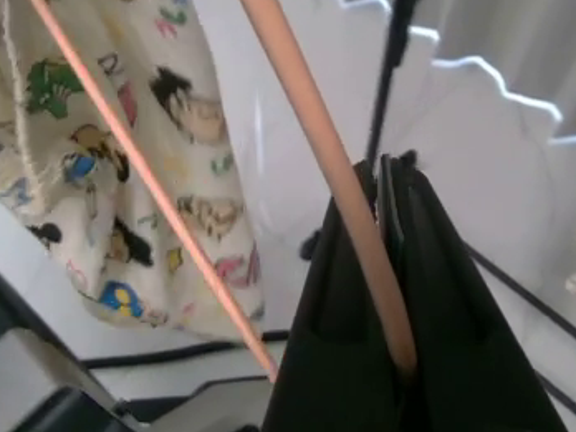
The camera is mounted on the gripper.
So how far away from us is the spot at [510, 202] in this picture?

1247 millimetres.

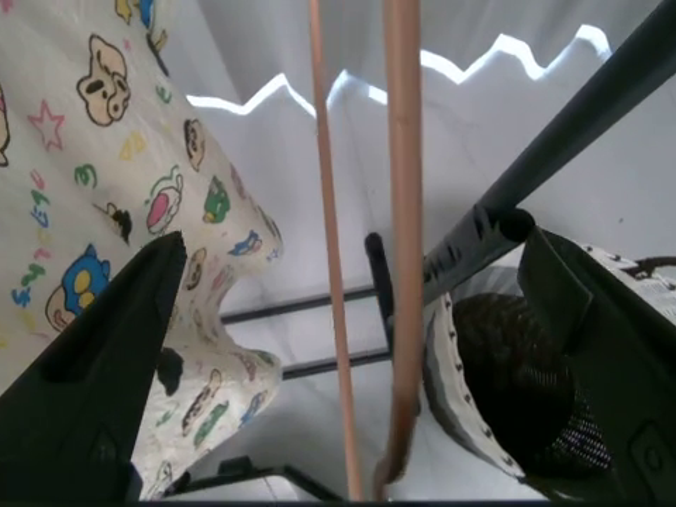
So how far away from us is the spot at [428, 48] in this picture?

1083 millimetres.

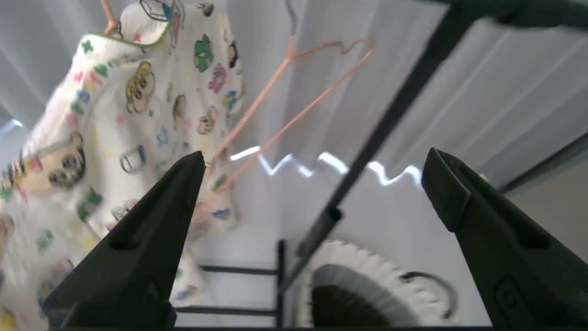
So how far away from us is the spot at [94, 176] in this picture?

235 millimetres.

